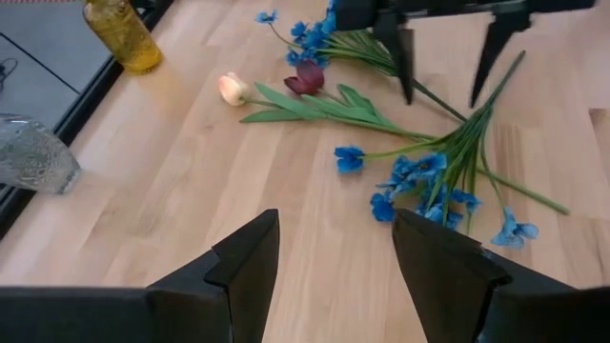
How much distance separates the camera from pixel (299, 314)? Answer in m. ~0.269 meters
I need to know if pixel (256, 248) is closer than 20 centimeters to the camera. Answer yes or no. yes
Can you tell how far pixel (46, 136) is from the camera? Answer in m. ~0.341 meters
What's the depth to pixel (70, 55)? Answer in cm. ~211.7 centimeters
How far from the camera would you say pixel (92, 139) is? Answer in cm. ~42.3 centimeters
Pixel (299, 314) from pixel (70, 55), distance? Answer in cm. ~264.5 centimeters
